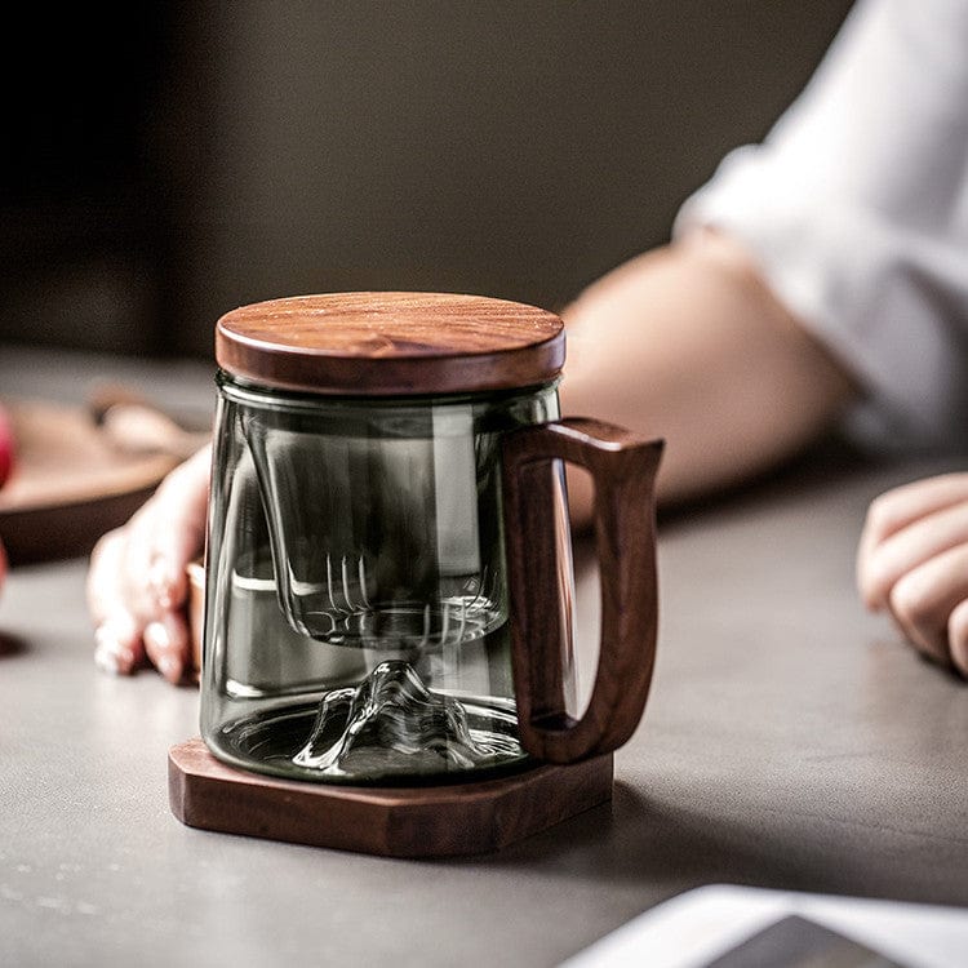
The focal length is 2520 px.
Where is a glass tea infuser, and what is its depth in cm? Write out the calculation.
Pixel: (409, 576)
Opposite edges: (405, 293), (413, 851)
Size in the image = √((413 - 405)² + (851 - 293)²) = 558 px
Physical size ≈ 14.3 cm
Depth = focal length × physical size / size in the image = 2520 × 14.3 / 558 = 64.6 cm
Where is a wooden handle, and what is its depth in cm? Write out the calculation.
Pixel: (618, 584)
Opposite edges: (580, 759), (582, 418)
Size in the image = √((582 - 580)² + (759 - 418)²) = 341 px
Physical size ≈ 8.5 cm
Depth = focal length × physical size / size in the image = 2520 × 8.5 / 341 = 62.8 cm
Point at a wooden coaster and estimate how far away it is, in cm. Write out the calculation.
Pixel: (381, 807)
Opposite edges: (172, 803), (609, 799)
Size in the image = √((609 - 172)² + (803 - 799)²) = 437 px
Physical size ≈ 11.4 cm
Depth = focal length × physical size / size in the image = 2520 × 11.4 / 437 = 65.7 cm
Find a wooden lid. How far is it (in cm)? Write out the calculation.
Pixel: (391, 342)
Opposite edges: (216, 342), (562, 345)
Size in the image = √((562 - 216)² + (345 - 342)²) = 346 px
Physical size ≈ 8.7 cm
Depth = focal length × physical size / size in the image = 2520 × 8.7 / 346 = 63.4 cm
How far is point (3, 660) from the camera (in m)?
0.83
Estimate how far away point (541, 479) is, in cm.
63.8
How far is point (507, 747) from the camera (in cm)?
66.5
